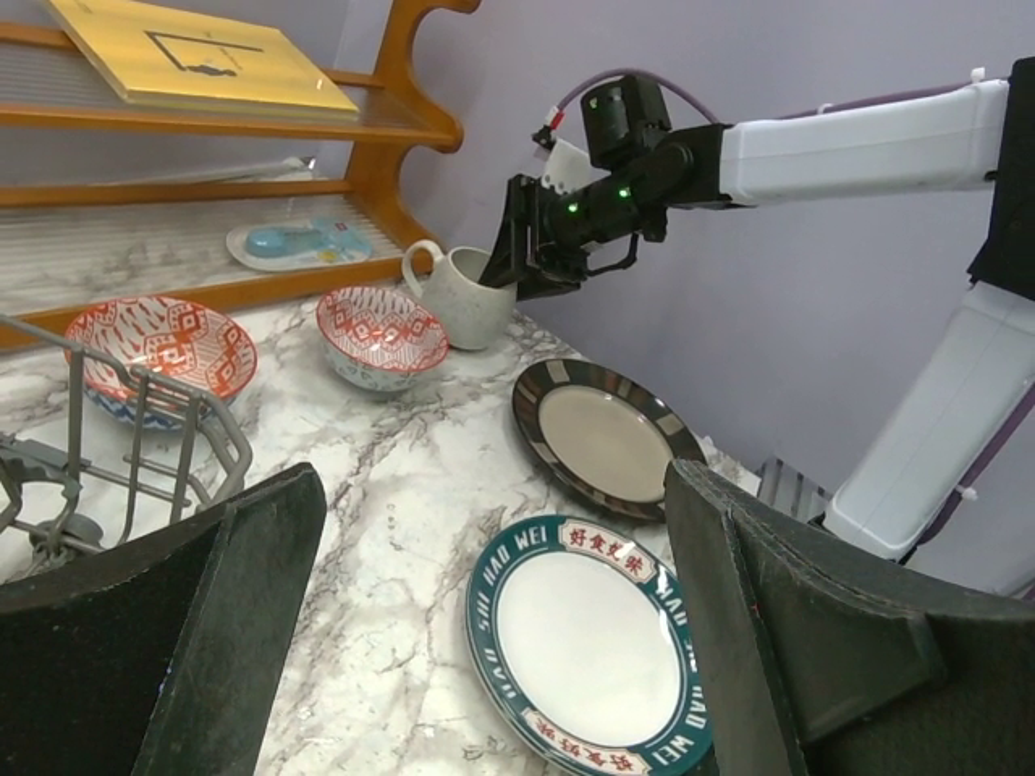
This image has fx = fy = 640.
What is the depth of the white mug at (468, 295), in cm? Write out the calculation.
True size ~ 12.7 cm
Edges: (428, 241), (498, 336)
Apparent size = sqrt((498 - 428)**2 + (336 - 241)**2) = 118 px
Distance = focal length * true size / apparent size = 640 * 12.7 / 118 = 68.9 cm
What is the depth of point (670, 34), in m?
0.644
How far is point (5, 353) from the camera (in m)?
0.443
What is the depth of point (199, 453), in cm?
45.1
